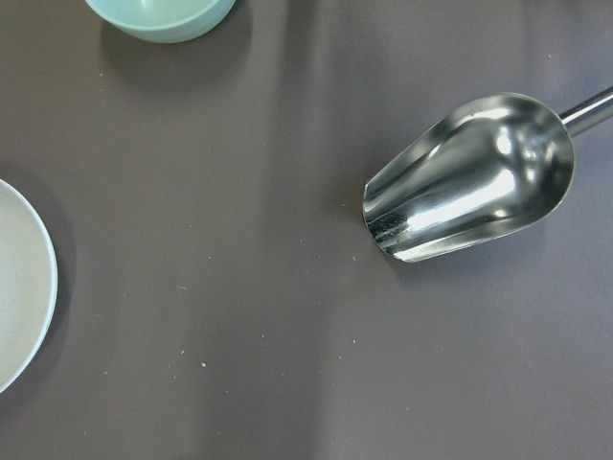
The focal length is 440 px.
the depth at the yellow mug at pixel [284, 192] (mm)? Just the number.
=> not in view
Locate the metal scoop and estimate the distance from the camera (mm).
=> [469, 177], 309 millimeters
